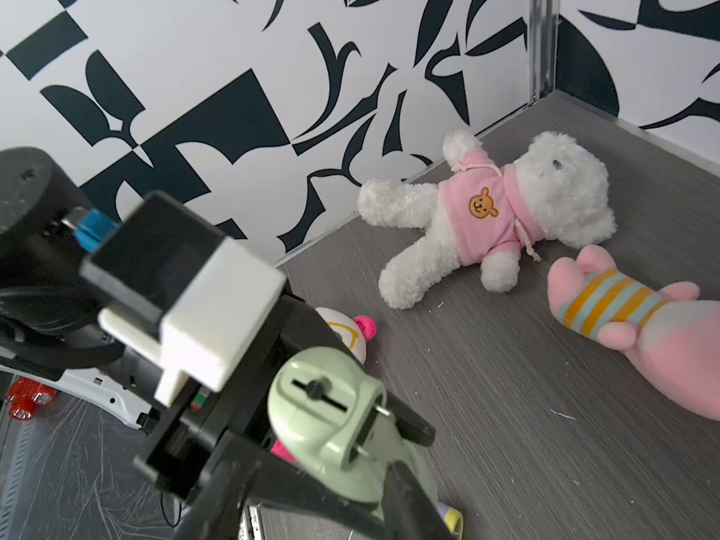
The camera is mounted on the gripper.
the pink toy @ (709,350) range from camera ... 0.31 m
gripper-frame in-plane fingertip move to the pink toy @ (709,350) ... Right by 0.32 m, down by 0.11 m
